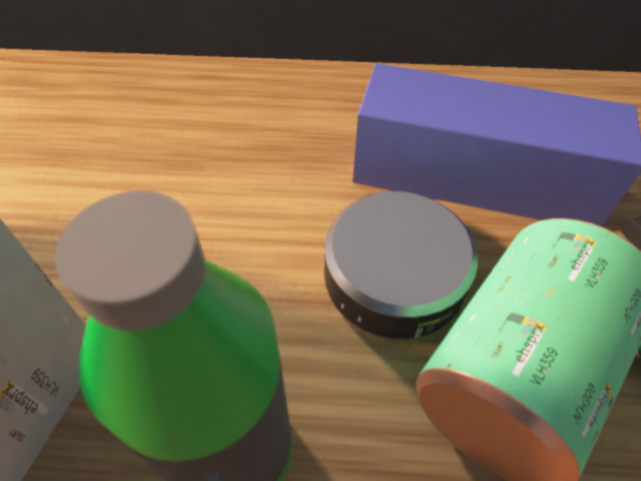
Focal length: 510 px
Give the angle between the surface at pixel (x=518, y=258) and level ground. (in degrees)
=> 52
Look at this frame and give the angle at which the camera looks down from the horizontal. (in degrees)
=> 54
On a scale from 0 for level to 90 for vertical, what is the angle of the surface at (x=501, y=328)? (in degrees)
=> 30
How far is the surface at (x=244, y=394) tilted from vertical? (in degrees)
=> 25
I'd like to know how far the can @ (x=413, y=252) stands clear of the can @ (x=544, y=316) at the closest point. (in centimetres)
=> 0.6
